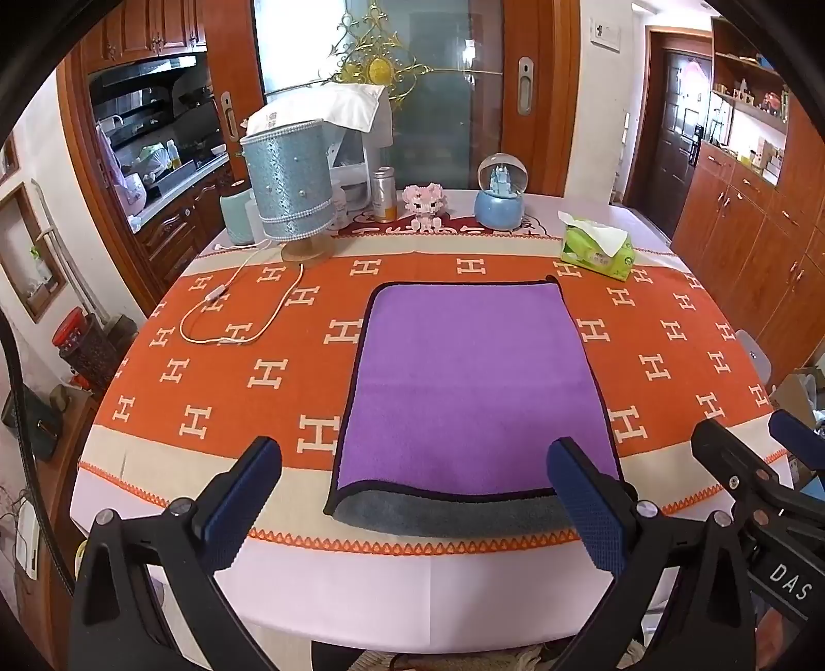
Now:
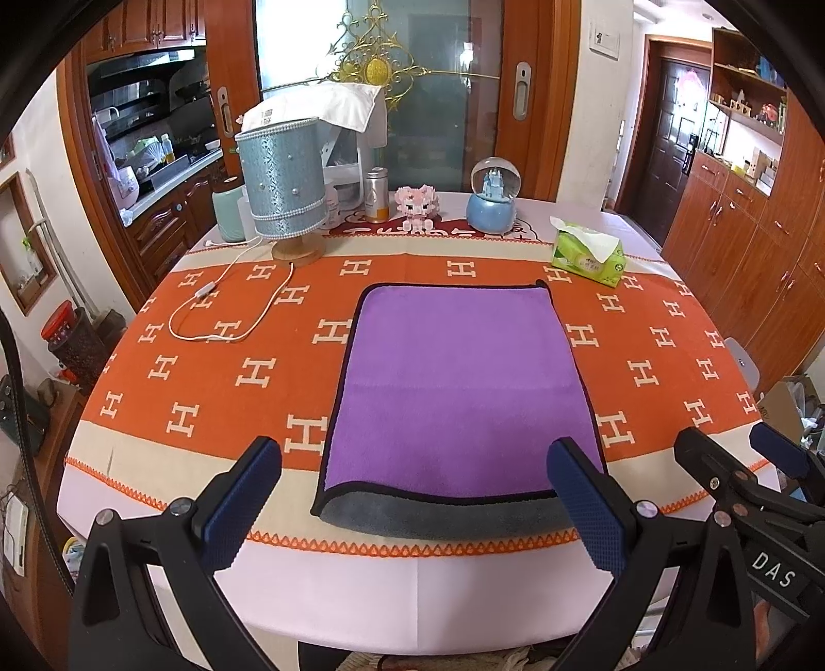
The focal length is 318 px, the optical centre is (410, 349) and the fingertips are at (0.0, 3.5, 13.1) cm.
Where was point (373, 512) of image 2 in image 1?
[386, 510]
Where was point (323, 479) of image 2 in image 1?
[335, 478]
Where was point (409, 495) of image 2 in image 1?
[421, 493]
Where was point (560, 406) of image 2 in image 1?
[571, 403]
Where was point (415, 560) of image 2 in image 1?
[428, 558]
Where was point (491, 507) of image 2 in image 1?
[503, 504]
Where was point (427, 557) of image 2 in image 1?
[440, 555]
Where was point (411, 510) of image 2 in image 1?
[423, 508]
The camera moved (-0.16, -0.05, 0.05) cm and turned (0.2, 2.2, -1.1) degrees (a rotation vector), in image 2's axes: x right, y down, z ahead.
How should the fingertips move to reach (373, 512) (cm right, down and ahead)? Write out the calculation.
Match in image 1: (386, 510)
Lens distortion: too large to triangulate
Depth ≈ 24.6 cm
Right of the camera ≈ -3.1 cm
Down from the camera ≈ 13.9 cm
Offset = (right, down, depth) - fingertips = (-3.1, 13.9, 24.6) - (0.0, 3.5, 13.1) = (-3.1, 10.4, 11.5) cm
Between the fingers? no
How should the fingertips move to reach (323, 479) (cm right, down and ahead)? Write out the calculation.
Match in image 1: (335, 478)
Lens distortion: small
With the camera's turn undone = (335, 478) rotated by (-0.2, -2.2, 1.1) degrees = (319, 479)
Disparity in x = 319 - 323 = -4 px, too small to triangulate
Depth ≈ 27.9 cm
Right of the camera ≈ -8.4 cm
Down from the camera ≈ 12.4 cm
Offset = (right, down, depth) - fingertips = (-8.4, 12.4, 27.9) - (0.0, 3.5, 13.1) = (-8.4, 8.9, 14.8) cm
Between the fingers? no
